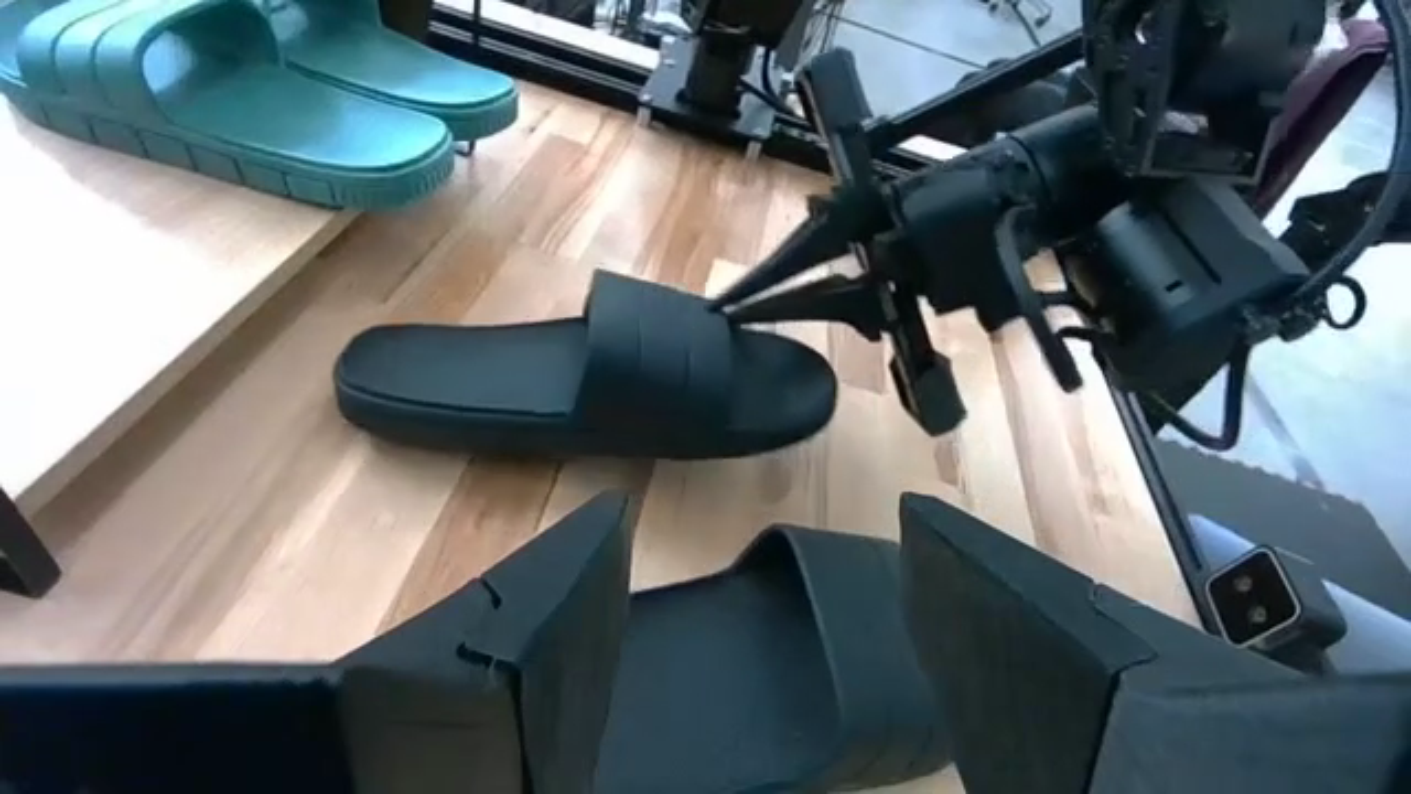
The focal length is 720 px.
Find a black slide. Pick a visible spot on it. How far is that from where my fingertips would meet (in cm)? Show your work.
Where the fingertips would meet: pixel (776, 528), depth: about 11.0 cm
Black slide: pixel (633, 382), depth: about 33.4 cm
Ahead = object depth - fingertip depth = 33.4 - 11.0 = 22.4 cm
Right of the fingertips: about -4.6 cm
Down from the fingertips: about -2.9 cm
Straight-line distance = sqrt(ahead^2 + right^2 + down^2) = sqrt(22.4^2 + (-4.6)^2 + (-2.9)^2) = 23.1 cm
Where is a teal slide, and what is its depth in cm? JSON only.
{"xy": [155, 78], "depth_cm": 38.0}
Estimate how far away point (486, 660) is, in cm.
6.0
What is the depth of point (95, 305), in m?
0.321
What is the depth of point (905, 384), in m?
0.357
